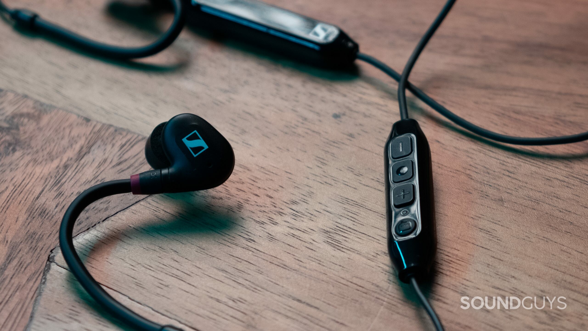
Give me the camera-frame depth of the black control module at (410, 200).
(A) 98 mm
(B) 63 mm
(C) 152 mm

(C) 152 mm

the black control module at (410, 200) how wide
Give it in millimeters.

13 mm

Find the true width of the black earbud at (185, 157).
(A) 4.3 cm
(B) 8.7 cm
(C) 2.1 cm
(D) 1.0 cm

(C) 2.1 cm

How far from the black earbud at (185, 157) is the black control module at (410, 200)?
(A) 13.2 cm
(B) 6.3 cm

(B) 6.3 cm

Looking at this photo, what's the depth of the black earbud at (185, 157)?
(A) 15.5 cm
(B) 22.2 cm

(A) 15.5 cm

